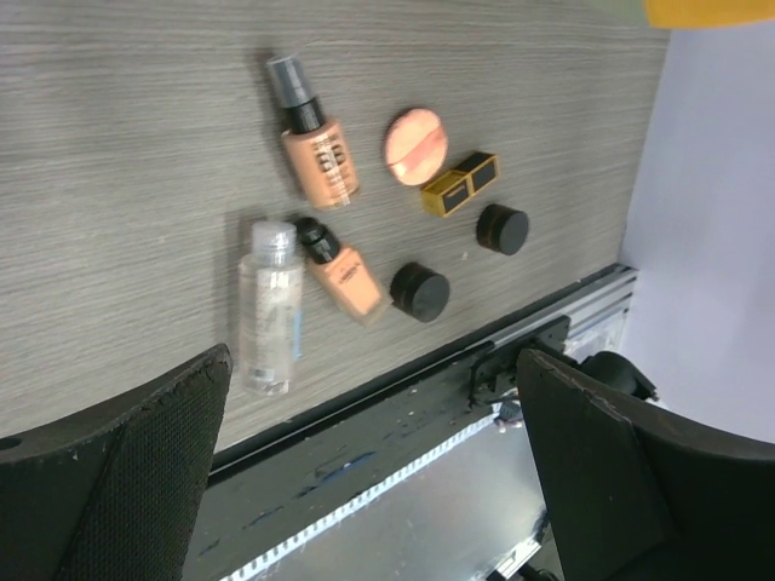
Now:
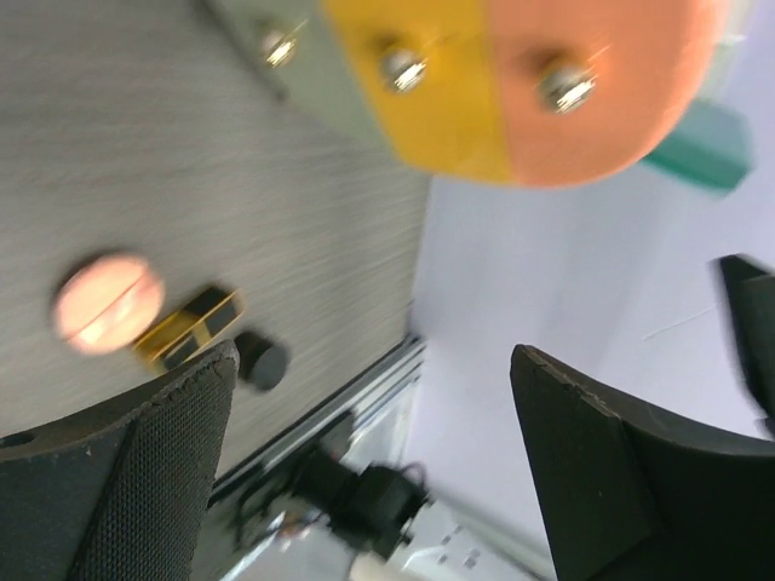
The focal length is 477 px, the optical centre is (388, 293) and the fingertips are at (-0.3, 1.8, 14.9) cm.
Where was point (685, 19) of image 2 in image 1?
out of view
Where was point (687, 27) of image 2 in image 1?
out of view
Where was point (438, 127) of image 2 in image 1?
out of view
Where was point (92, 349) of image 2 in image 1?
[401, 181]
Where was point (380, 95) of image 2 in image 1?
out of view
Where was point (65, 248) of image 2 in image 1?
[393, 100]
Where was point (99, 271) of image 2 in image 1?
[413, 117]
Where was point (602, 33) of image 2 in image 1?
out of view
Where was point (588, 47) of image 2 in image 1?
out of view
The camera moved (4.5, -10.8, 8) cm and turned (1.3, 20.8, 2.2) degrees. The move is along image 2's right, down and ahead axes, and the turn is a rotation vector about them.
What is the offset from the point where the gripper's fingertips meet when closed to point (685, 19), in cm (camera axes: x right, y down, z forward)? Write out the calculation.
Same point in image 1: out of view, so can't triangulate
Estimated depth ≈ 15.5 cm
Right of the camera ≈ 9.8 cm
Down from the camera ≈ -9.0 cm
From the fingertips = (right, down, depth) - fingertips = (9.8, -9.0, 15.5) - (-0.3, 1.8, 14.9) = (10.1, -10.8, 0.6) cm
Is that point where the fingertips would close? no
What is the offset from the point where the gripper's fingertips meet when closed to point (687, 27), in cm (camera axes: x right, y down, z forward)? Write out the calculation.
Same point in image 1: out of view, so can't triangulate
Estimated depth ≈ 15.7 cm
Right of the camera ≈ 10.0 cm
Down from the camera ≈ -8.9 cm
From the fingertips = (right, down, depth) - fingertips = (10.0, -8.9, 15.7) - (-0.3, 1.8, 14.9) = (10.3, -10.7, 0.8) cm
Is that point where the fingertips would close? no
